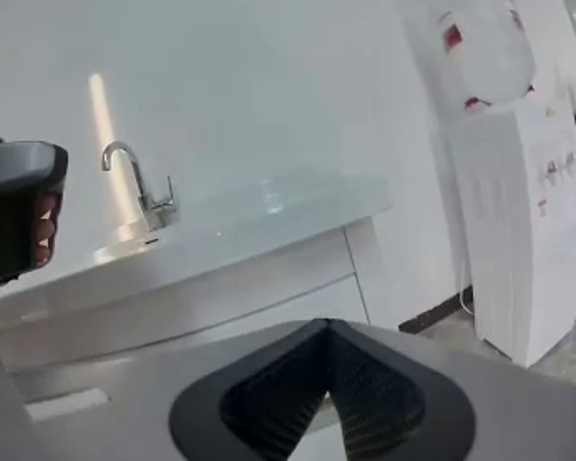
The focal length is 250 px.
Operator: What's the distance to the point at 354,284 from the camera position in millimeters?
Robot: Measured from the camera, the point at 354,284 is 376 millimetres away.
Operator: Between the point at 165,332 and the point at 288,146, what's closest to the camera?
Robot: Depth-wise, of the point at 165,332 and the point at 288,146, the nearer is the point at 165,332.
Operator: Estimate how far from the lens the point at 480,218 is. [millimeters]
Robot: The distance between the lens and the point at 480,218 is 623 millimetres.
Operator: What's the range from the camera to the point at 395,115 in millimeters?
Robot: In this image, the depth of the point at 395,115 is roughly 781 millimetres.
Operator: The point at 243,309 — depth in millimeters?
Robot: The distance from the camera to the point at 243,309 is 360 millimetres.
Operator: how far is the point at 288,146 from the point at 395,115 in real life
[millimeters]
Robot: The distance from the point at 395,115 to the point at 288,146 is 411 millimetres.
